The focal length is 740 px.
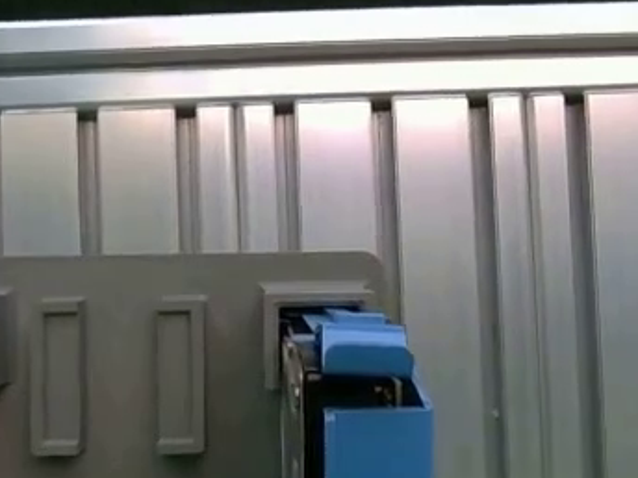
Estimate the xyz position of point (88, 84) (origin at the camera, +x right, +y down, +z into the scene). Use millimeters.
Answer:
(-93, -62, 294)

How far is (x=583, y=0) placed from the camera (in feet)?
3.788

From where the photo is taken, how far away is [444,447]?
0.967 ft

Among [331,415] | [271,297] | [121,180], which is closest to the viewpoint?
[331,415]

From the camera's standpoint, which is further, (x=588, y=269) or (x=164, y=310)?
(x=588, y=269)

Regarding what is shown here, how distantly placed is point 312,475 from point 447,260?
0.567ft

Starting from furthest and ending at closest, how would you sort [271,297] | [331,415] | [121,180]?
[121,180]
[271,297]
[331,415]

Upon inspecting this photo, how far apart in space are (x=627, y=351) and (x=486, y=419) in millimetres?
64

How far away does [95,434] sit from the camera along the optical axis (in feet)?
0.918

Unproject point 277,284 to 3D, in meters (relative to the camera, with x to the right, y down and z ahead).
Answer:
(-0.016, 0.018, 0.285)

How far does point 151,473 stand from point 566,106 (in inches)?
8.79

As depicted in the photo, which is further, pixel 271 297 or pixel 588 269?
pixel 588 269

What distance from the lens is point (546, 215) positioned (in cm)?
30.1

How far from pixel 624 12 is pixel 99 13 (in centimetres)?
96.1

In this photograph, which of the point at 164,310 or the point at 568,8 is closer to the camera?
the point at 164,310

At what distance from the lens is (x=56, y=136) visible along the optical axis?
29.2 cm

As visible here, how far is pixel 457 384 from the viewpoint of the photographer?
29.6cm

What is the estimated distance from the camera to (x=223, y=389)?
0.927 feet

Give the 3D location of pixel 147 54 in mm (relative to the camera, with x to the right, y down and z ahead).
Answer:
(-69, -75, 295)

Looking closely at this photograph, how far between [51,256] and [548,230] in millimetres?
199

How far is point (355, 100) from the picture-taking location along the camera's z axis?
299 millimetres

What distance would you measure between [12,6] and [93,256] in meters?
0.972

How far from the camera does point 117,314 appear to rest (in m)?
0.282
